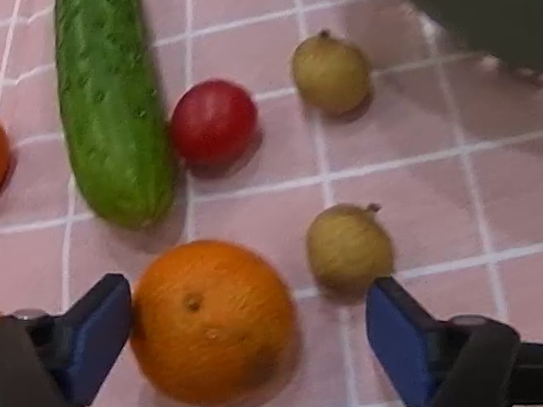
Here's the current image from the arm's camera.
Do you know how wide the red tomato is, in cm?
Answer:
3 cm
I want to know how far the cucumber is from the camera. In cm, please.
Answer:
20 cm
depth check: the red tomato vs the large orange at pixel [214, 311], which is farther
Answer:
the red tomato
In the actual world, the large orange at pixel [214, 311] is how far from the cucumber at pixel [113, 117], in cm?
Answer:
8 cm
